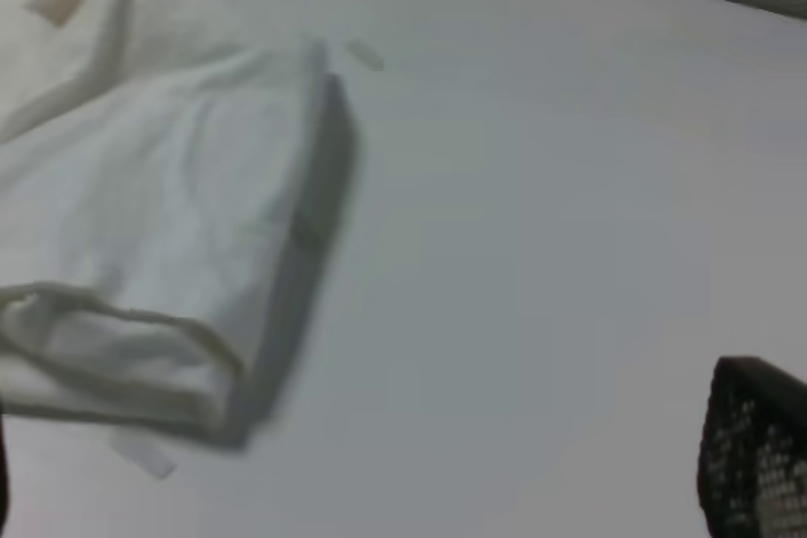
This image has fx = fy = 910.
Question: Exercise: find the lateral displacement from the fingertips to the white cloth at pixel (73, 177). Reply in plain English.
Answer: The off-center distance of the white cloth from the gripper centerline is 11.1 centimeters to the left.

Question: how far do I still have to push forward to be even with the white cloth
Reply in plain English.
Answer: Looking down the gripper's axis, the fingertips are behind the white cloth by 27.4 centimeters.

